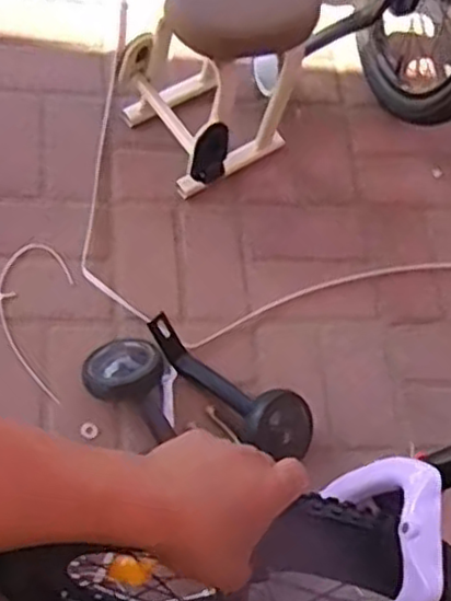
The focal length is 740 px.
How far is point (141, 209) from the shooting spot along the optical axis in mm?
1150

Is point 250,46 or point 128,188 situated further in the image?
point 128,188

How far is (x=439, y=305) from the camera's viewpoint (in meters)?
1.166

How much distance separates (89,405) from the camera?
0.969 m

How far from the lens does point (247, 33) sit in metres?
0.977

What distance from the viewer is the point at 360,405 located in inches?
41.99

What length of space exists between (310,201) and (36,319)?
475mm

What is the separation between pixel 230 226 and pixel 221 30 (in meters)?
0.297

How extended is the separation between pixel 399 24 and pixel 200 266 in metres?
0.533

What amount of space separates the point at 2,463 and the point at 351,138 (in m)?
1.023

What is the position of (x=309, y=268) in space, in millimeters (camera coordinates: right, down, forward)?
(126, -46, 1157)

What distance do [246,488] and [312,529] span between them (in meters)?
0.070

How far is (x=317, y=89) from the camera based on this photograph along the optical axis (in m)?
1.304

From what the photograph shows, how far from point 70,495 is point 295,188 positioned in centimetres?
89.5

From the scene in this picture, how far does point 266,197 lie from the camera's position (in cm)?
120.7

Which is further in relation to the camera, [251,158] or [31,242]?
[251,158]

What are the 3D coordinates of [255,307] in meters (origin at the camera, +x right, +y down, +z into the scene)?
(0.043, 0.011, 1.105)

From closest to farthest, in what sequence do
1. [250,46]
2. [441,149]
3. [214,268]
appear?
1. [250,46]
2. [214,268]
3. [441,149]

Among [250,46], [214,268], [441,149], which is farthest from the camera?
[441,149]

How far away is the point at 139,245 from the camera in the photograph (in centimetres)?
111.6

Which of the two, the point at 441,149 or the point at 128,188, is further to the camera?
the point at 441,149

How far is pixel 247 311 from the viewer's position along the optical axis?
110.1cm

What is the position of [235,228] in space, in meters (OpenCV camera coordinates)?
(0.014, -0.109, 1.165)
